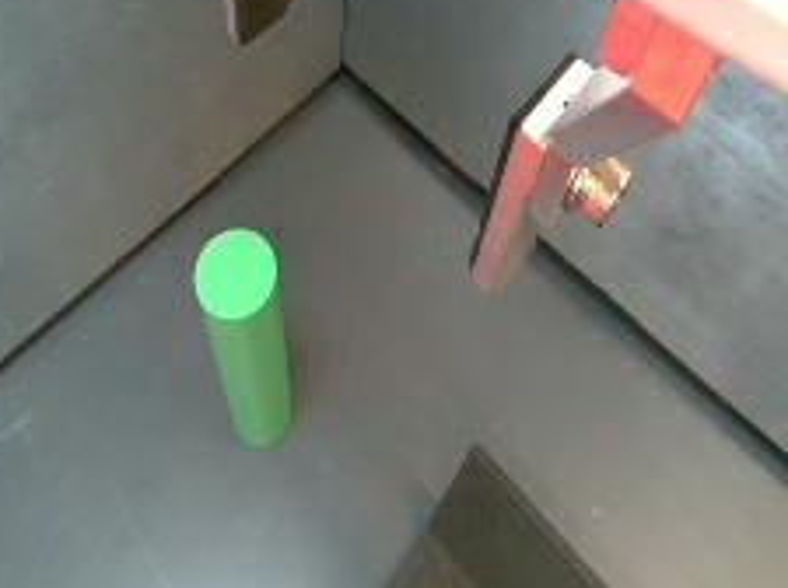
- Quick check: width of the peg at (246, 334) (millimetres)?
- Maybe 30 mm.
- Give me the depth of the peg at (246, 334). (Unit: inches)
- I'd say 8.5 in.
